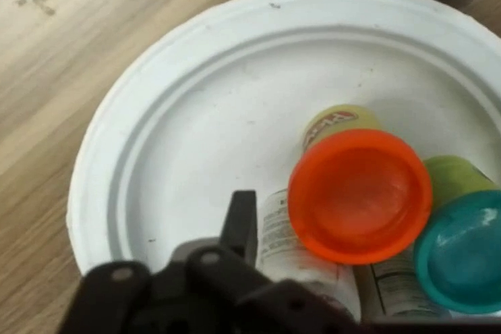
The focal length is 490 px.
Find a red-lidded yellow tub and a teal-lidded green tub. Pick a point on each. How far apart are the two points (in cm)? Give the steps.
Red-lidded yellow tub: pixel (360, 198), depth: about 17.3 cm
Teal-lidded green tub: pixel (478, 252), depth: about 18.2 cm
Offset across the image: about 4.9 cm
Depth offset = 18.2 - 17.3 = 0.9 cm
Distance = sqrt(offset across the image^2 + depth offset^2) = sqrt(4.9^2 + 0.9^2) = 5.0 cm
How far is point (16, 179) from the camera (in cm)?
22.8
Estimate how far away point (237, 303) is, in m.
0.095
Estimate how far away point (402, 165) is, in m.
0.167
